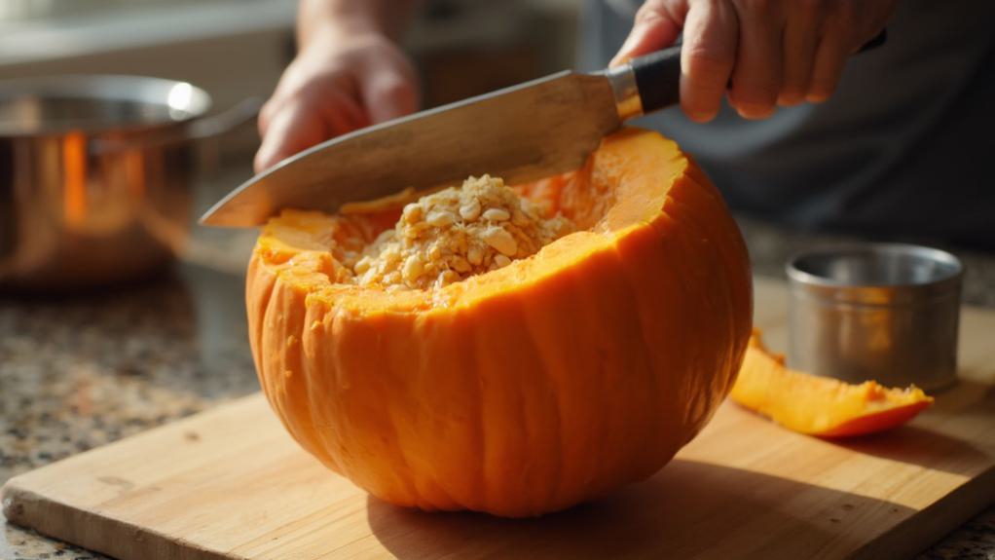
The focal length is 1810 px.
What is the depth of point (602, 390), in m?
0.76
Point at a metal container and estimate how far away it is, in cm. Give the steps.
Pixel: (875, 314)
Opposite edges: (788, 306), (957, 321)
Span in pixels = sqrt((957 - 788)^2 + (321 - 306)^2) = 170 px
Physical span ≈ 8.7 cm
Depth = focal length * physical span / span in pixels = 1810 * 8.7 / 170 = 92.6 cm
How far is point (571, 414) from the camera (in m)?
0.76
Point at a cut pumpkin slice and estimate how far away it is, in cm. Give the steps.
Pixel: (819, 398)
Opposite edges: (735, 382), (914, 416)
Span in pixels = sqrt((914 - 735)^2 + (416 - 382)^2) = 182 px
Physical span ≈ 8.9 cm
Depth = focal length * physical span / span in pixels = 1810 * 8.9 / 182 = 88.5 cm
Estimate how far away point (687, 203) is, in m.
0.79
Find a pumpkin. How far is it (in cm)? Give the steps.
Pixel: (513, 343)
Opposite edges: (267, 394), (749, 291)
Span in pixels = sqrt((749 - 267)^2 + (394 - 291)^2) = 493 px
Physical span ≈ 21.0 cm
Depth = focal length * physical span / span in pixels = 1810 * 21.0 / 493 = 77.1 cm
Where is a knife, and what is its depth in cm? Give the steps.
Pixel: (463, 140)
Opposite edges: (200, 220), (882, 36)
Span in pixels = sqrt((882 - 200)^2 + (220 - 36)^2) = 706 px
Physical span ≈ 33.4 cm
Depth = focal length * physical span / span in pixels = 1810 * 33.4 / 706 = 85.6 cm
